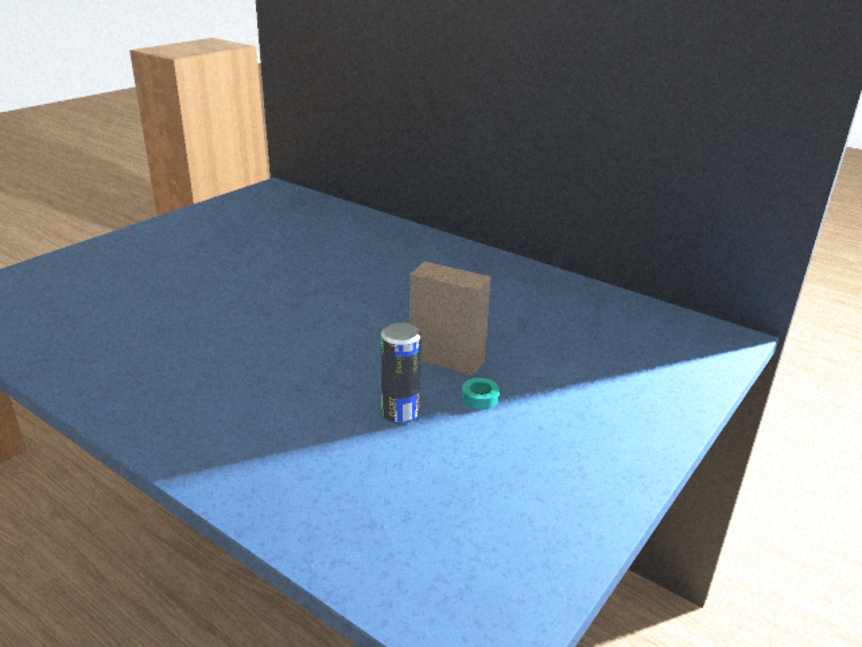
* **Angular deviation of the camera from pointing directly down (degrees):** 60
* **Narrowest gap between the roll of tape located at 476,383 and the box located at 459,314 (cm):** 3.2
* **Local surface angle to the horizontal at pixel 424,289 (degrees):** 90
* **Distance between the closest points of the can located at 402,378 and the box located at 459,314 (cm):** 10.7
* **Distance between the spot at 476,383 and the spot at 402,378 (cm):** 14.6
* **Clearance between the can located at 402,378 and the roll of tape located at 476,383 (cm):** 6.7
